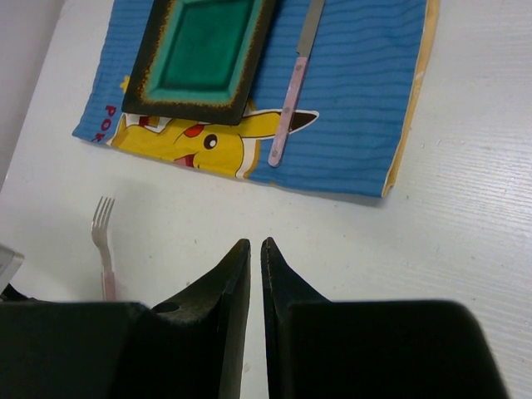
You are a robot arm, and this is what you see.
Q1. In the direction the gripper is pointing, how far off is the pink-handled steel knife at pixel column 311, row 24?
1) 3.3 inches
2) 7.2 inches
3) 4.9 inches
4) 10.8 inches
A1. 4) 10.8 inches

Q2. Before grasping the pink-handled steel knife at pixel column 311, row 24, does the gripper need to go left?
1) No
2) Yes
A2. 1) No

